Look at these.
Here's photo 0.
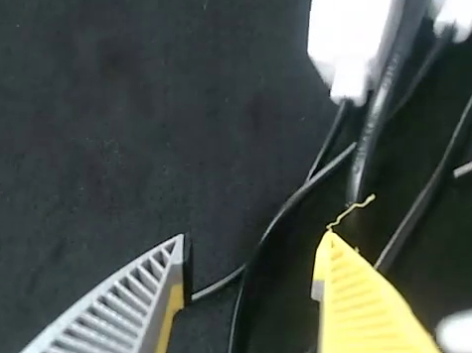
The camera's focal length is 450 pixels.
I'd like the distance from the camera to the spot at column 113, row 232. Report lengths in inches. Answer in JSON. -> {"estimate_in": 6.2}
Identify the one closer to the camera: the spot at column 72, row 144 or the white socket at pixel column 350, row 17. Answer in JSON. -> {"estimate": "white socket at pixel column 350, row 17"}
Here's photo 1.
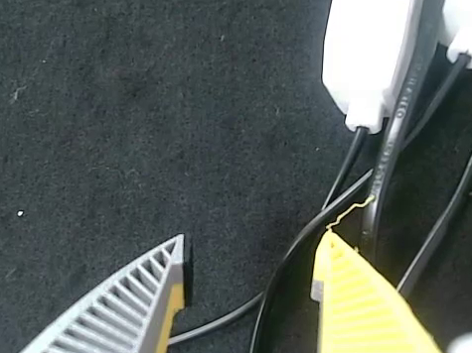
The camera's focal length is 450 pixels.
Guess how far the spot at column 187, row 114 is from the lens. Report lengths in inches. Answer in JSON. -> {"estimate_in": 6.5}
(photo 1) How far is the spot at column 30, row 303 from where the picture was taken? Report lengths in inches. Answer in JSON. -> {"estimate_in": 6.6}
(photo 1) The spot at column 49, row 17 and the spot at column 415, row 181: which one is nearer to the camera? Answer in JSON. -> {"estimate": "spot at column 415, row 181"}
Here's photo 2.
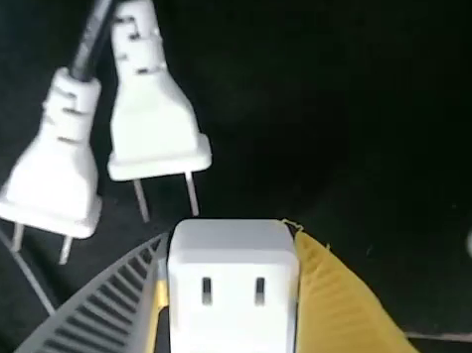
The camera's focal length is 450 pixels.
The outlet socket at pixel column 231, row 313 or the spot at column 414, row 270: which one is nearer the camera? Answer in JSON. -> {"estimate": "outlet socket at pixel column 231, row 313"}
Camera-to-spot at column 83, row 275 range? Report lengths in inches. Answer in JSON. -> {"estimate_in": 5.3}
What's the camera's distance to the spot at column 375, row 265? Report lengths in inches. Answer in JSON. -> {"estimate_in": 5.8}
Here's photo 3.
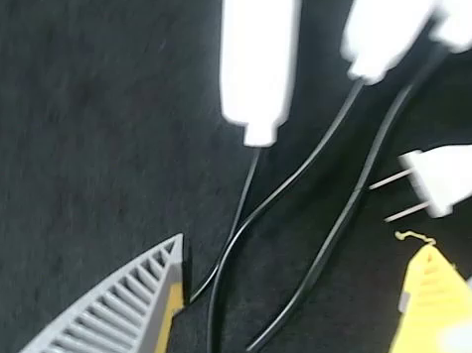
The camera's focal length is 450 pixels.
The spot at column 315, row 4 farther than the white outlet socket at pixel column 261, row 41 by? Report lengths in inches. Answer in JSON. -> {"estimate_in": 0.9}
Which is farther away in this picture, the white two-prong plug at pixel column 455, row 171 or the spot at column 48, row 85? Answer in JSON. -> {"estimate": "spot at column 48, row 85"}
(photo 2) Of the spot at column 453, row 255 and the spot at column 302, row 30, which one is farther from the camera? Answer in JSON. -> {"estimate": "spot at column 453, row 255"}
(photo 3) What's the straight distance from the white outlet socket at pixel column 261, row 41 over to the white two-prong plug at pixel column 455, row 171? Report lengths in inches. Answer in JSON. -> {"estimate_in": 3.1}
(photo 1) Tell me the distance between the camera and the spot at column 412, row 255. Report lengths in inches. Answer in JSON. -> {"estimate_in": 5.4}
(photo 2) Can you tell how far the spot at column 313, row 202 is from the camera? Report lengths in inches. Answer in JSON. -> {"estimate_in": 5.1}
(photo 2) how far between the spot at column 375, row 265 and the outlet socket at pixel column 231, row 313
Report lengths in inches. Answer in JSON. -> {"estimate_in": 2.3}
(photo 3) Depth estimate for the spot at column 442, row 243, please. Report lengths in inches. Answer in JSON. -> {"estimate_in": 6.7}
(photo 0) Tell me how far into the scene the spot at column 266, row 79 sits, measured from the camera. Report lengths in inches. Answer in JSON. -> {"estimate_in": 6.0}
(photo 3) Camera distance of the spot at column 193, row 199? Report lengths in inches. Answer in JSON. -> {"estimate_in": 7.1}
